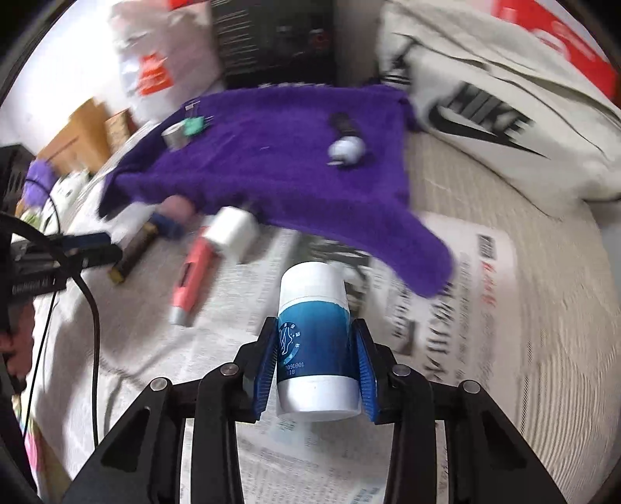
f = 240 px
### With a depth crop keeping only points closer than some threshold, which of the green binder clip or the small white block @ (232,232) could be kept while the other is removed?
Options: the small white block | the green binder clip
the small white block

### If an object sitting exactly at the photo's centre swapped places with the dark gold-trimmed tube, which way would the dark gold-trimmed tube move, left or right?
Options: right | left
right

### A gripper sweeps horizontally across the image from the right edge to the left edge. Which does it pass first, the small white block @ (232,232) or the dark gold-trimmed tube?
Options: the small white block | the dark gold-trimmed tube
the small white block

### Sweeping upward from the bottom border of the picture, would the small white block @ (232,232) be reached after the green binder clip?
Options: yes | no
no

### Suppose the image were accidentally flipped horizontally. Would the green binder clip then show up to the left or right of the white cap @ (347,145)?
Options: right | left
right

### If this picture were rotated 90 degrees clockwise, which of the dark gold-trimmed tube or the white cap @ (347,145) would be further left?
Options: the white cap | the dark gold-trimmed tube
the dark gold-trimmed tube

